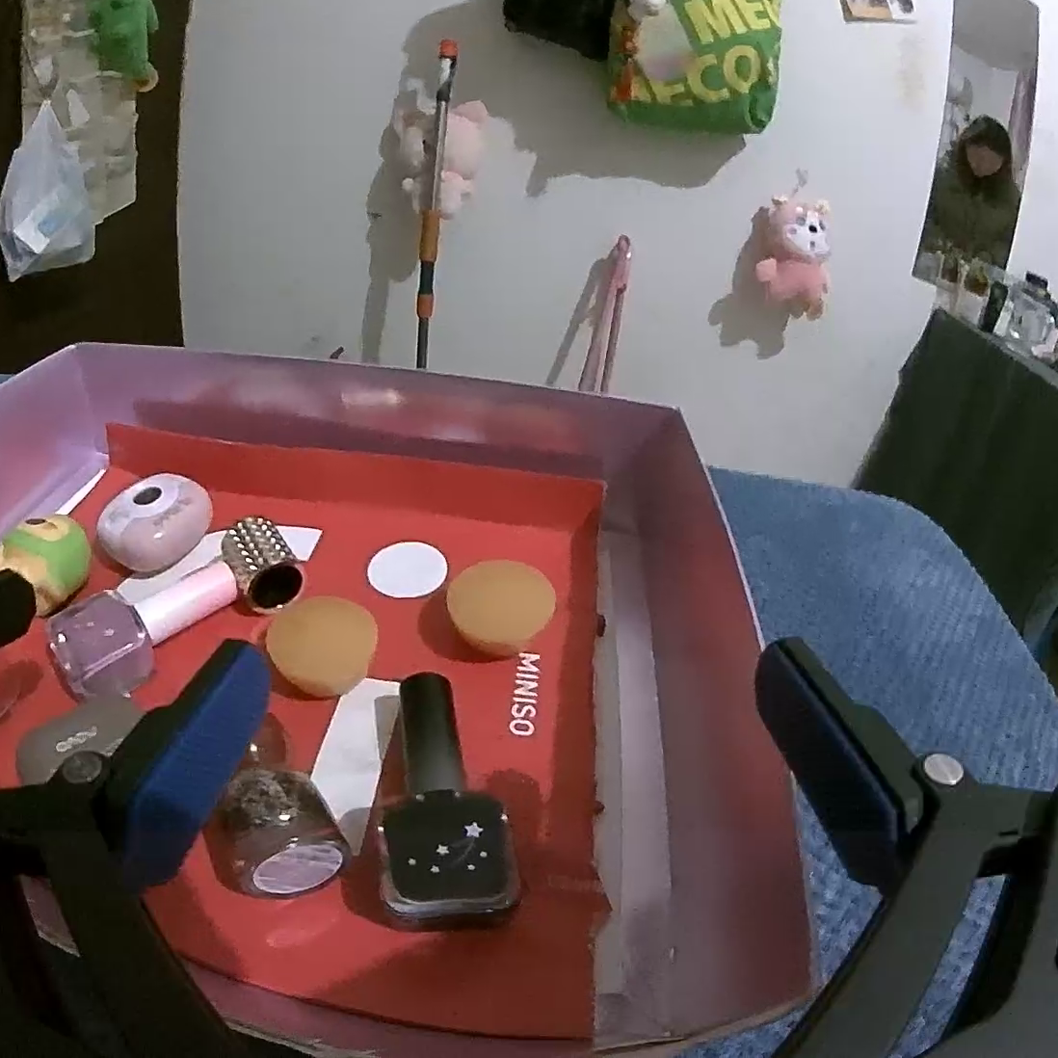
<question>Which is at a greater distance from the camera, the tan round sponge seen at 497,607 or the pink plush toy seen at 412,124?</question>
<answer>the pink plush toy</answer>
